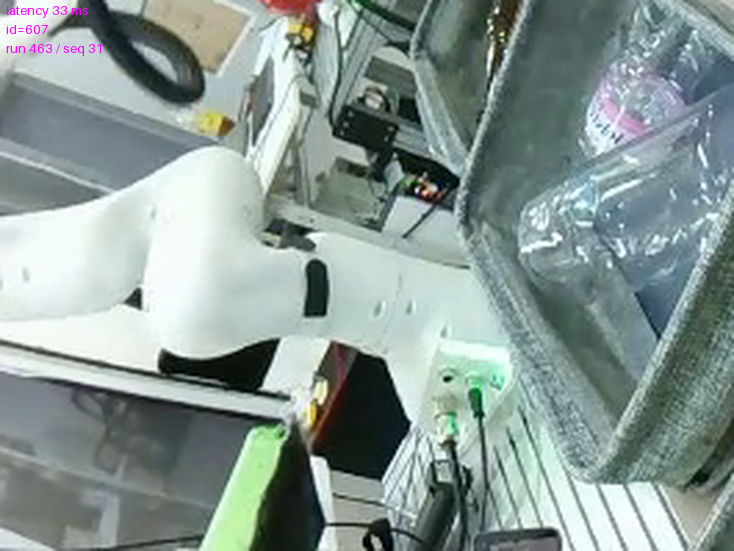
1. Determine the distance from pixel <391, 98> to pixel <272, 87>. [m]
0.44 m
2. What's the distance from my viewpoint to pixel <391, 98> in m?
2.61 m
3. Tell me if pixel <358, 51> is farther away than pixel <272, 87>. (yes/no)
no
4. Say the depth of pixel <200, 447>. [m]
4.46 m
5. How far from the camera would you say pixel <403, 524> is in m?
1.25 m
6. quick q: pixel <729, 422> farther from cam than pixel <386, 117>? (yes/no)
no
